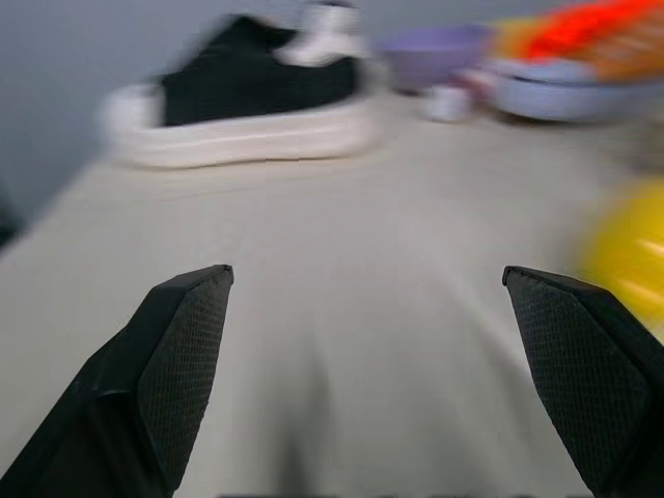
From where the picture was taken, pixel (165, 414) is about 7 centimetres away.
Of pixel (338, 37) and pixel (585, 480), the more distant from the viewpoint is pixel (338, 37).
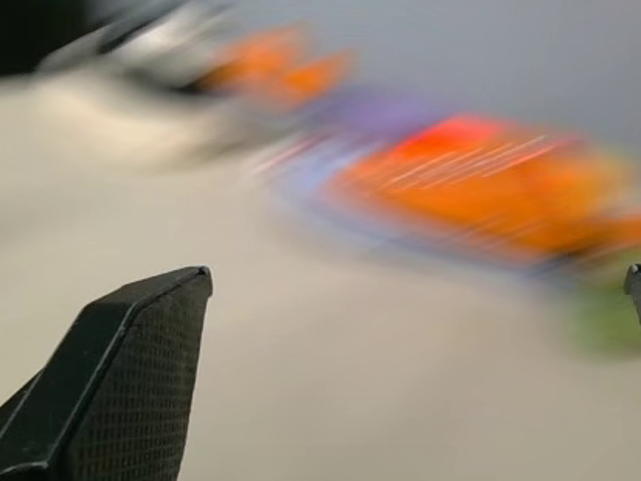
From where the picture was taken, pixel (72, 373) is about 7 centimetres away.
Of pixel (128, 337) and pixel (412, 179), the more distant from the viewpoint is pixel (412, 179).
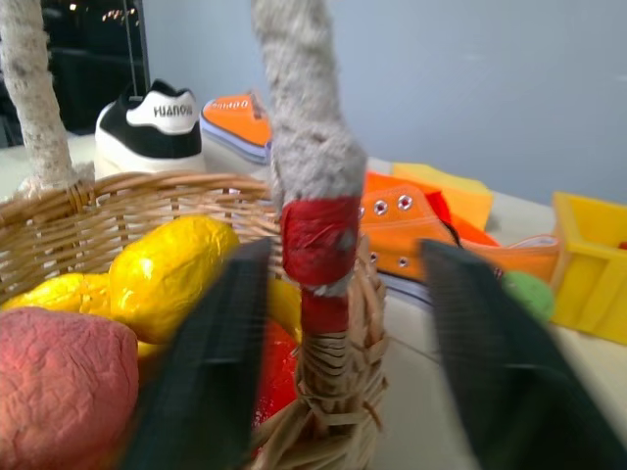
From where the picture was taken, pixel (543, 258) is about 29 centimetres away.
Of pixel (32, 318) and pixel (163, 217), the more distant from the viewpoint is pixel (163, 217).
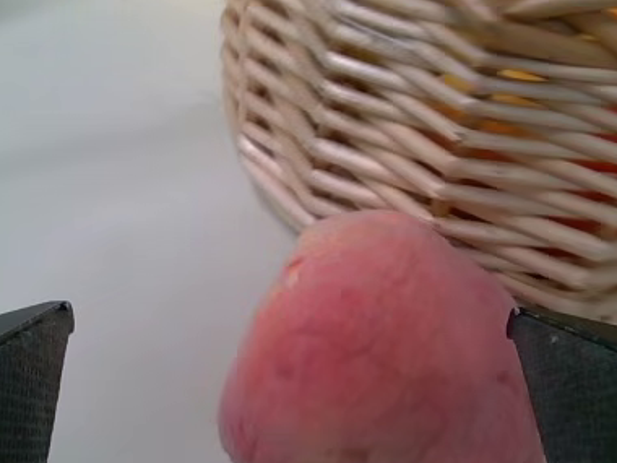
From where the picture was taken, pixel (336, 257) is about 13 centimetres away.
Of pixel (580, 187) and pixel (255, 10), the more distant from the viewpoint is pixel (255, 10).
